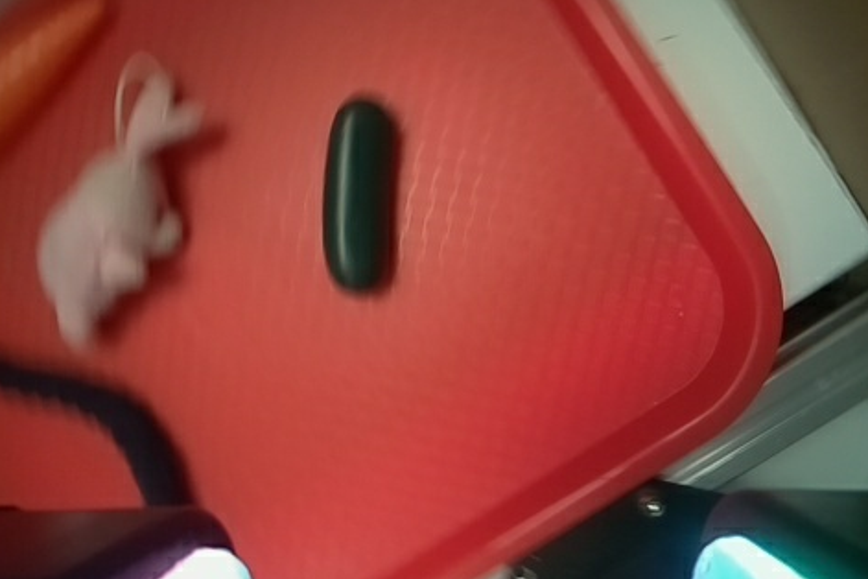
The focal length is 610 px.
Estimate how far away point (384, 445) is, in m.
0.265
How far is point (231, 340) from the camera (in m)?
0.265
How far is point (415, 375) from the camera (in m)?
0.260
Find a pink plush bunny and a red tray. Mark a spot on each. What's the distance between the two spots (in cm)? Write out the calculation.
Pink plush bunny: at (115, 224), depth: about 23.0 cm
Red tray: at (574, 325), depth: about 25.3 cm
Difference across the image: about 18.5 cm
Depth difference = 25.3 - 23.0 = 2.3 cm
Straight-line distance = sqrt(difference across the image^2 + depth difference^2) = sqrt(18.5^2 + 2.3^2) = 18.6 cm
